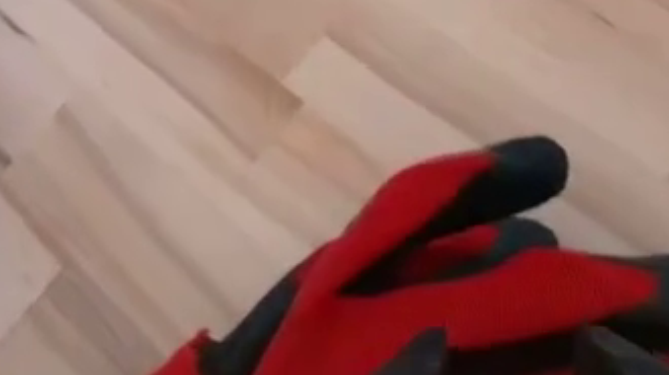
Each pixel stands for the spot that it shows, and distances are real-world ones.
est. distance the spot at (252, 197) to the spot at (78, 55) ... 10.1 cm
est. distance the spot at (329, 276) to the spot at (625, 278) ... 6.3 cm
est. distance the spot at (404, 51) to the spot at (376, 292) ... 10.9 cm
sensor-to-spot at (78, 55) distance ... 27.8 cm
